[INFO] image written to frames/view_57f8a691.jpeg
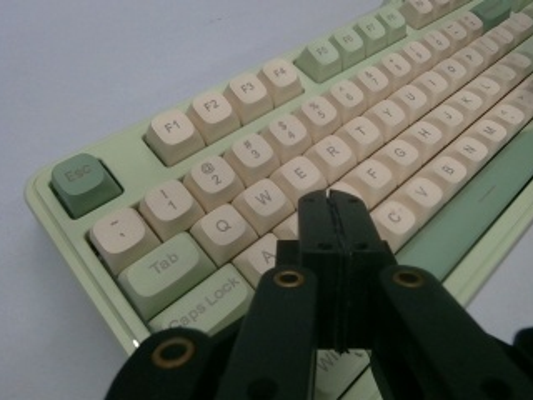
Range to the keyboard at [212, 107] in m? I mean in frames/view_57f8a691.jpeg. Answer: About 0.153 meters.
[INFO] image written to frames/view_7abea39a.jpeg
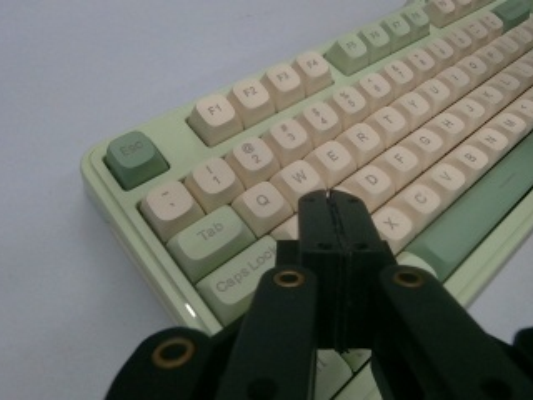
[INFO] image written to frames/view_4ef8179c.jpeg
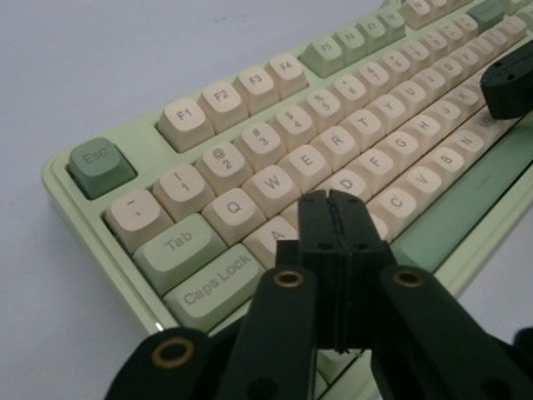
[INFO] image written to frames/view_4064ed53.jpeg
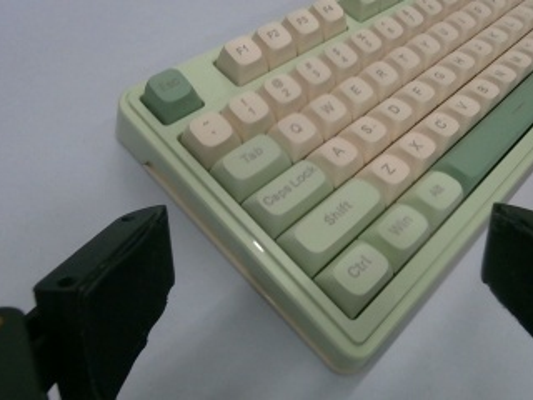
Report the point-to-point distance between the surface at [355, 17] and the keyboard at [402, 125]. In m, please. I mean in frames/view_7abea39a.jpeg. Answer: About 0.154 meters.
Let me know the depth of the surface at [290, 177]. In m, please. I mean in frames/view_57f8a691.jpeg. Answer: About 0.142 meters.
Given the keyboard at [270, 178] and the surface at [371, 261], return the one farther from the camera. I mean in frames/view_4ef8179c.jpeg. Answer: The keyboard at [270, 178].
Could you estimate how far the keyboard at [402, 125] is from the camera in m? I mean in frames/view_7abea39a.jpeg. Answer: About 0.166 meters.
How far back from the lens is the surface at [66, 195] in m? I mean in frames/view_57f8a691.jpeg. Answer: About 0.129 meters.
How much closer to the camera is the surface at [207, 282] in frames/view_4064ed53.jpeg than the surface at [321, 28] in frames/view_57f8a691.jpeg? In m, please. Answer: 0.115 meters.
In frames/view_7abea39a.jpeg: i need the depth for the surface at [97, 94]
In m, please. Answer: About 0.215 meters.
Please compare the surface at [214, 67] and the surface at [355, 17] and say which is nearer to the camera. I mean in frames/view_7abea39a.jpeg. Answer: The surface at [214, 67].
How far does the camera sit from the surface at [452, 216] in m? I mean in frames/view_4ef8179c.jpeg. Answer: About 0.143 meters.
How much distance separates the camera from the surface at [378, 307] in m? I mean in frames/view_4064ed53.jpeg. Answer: About 0.116 meters.
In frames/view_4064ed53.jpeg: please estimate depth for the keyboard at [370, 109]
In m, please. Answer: About 0.163 meters.
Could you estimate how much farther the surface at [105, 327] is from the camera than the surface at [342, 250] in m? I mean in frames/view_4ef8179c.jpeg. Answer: About 0.063 meters.
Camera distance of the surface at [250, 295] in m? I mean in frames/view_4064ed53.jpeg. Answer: About 0.140 meters.
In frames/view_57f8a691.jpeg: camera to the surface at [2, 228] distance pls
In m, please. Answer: About 0.161 meters.
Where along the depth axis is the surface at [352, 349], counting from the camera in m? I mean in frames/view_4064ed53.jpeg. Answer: About 0.112 meters.
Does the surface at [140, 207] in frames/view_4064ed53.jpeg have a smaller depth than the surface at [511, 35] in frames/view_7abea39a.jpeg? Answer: Yes.
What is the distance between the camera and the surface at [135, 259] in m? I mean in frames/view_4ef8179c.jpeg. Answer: About 0.126 meters.
